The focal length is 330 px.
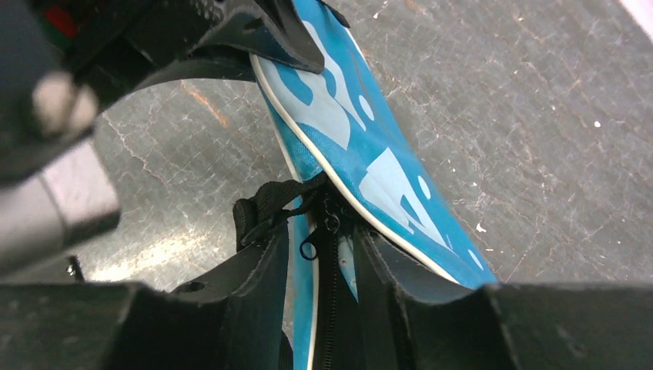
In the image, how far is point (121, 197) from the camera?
306 millimetres

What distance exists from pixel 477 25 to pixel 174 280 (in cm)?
43.6

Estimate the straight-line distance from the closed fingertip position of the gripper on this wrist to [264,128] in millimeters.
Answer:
212

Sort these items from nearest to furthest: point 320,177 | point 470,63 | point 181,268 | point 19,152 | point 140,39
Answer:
point 19,152 < point 140,39 < point 320,177 < point 181,268 < point 470,63

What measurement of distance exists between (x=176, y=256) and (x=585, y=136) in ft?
1.49

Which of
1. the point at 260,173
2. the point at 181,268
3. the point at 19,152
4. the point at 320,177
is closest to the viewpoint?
the point at 19,152

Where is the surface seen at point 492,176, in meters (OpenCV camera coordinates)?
(0.178, -0.011, 0.352)

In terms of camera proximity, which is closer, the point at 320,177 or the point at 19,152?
the point at 19,152

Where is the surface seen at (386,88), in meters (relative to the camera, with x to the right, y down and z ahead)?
(0.067, -0.108, 0.366)

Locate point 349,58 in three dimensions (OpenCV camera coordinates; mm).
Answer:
(17, -88, 229)

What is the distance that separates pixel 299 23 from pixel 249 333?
0.15 metres

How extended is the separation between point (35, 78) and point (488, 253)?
0.36m

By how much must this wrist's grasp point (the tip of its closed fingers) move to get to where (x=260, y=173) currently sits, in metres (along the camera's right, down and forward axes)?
(-0.061, -0.030, 0.177)

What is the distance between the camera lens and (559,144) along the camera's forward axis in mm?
372

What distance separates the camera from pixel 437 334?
0.164 ft

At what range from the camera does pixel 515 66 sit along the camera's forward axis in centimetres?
39.3

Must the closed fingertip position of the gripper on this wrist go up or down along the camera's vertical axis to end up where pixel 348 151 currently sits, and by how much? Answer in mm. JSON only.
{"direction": "up", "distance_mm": 32}

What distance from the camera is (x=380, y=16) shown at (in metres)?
0.39

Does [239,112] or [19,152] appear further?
[239,112]

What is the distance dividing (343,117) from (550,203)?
0.975ft

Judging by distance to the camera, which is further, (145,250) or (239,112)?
(239,112)

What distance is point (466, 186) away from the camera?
1.135ft

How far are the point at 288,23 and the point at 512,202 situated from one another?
0.30 m

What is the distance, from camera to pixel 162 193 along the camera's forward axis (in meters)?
0.31

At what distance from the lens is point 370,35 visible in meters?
0.38

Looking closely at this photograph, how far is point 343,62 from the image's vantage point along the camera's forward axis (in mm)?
218

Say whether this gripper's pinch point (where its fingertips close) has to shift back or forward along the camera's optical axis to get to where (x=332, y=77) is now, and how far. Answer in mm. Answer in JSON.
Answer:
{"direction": "forward", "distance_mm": 43}
